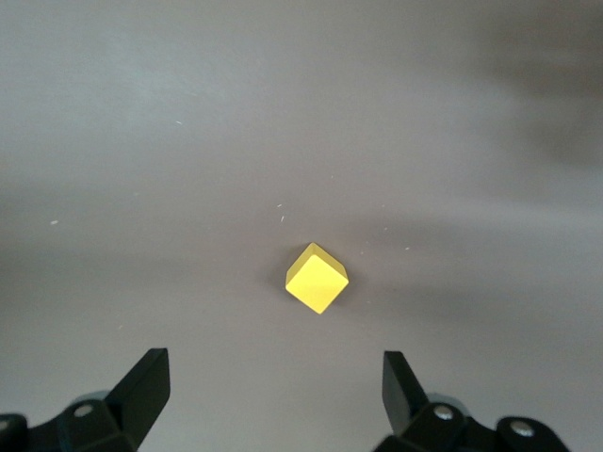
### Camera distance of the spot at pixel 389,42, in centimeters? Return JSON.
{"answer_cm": 37.5}

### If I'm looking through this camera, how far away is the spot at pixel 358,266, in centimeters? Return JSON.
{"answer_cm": 43.1}

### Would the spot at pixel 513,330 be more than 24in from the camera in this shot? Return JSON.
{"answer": false}

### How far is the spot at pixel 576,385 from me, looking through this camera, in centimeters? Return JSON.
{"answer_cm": 46.0}

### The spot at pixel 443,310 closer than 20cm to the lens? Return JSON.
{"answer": false}

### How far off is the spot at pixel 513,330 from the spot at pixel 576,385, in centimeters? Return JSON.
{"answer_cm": 11.8}

